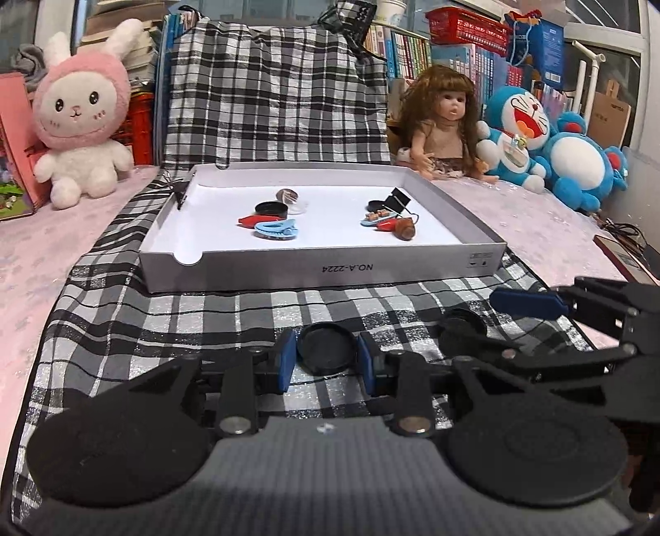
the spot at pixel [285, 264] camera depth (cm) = 20.6
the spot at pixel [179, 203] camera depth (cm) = 28.6
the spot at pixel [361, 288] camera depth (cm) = 22.8
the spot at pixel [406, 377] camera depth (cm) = 8.3
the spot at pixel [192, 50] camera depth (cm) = 38.1
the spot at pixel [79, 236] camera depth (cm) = 25.9
